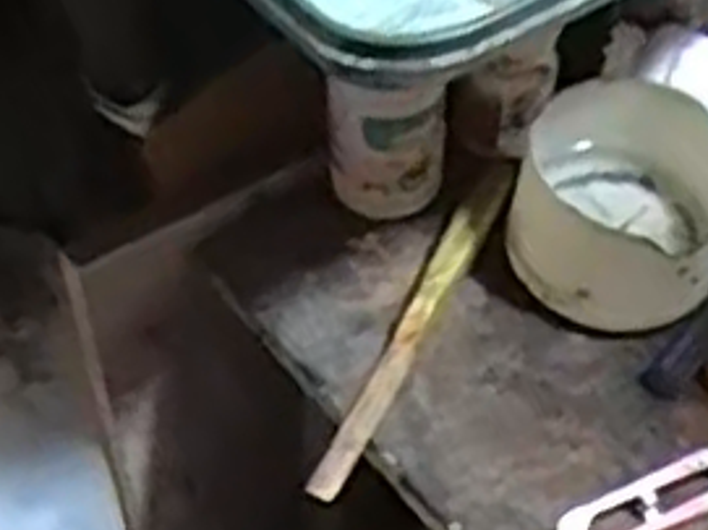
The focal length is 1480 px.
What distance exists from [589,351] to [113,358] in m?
0.218

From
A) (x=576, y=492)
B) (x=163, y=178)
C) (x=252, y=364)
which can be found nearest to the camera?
(x=576, y=492)

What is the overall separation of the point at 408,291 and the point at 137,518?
7.71 inches

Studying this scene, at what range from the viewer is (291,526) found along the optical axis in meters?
0.760

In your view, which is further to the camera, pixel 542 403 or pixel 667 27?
pixel 667 27

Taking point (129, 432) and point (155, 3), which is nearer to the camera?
point (155, 3)

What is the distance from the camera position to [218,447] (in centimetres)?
74.4

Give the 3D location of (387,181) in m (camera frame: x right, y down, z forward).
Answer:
(0.014, -0.035, 0.629)

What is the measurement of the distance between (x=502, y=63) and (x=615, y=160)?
64 mm

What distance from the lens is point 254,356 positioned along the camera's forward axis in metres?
0.691

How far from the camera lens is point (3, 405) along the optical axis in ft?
2.315

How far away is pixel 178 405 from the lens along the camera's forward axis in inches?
28.57

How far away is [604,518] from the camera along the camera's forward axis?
0.545m

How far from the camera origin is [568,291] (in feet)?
1.946

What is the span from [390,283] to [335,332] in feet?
0.109

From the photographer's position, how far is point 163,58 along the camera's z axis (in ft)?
1.983

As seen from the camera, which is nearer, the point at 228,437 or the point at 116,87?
the point at 116,87

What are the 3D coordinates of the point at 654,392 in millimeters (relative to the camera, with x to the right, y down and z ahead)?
(121, 52, 593)

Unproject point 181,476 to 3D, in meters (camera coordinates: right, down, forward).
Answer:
(-0.088, 0.108, 0.760)

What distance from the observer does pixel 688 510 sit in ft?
1.814

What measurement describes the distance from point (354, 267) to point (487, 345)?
6.8 centimetres

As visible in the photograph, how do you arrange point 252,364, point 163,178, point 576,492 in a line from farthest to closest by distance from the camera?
point 252,364
point 163,178
point 576,492

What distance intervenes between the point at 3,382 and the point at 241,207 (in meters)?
0.159
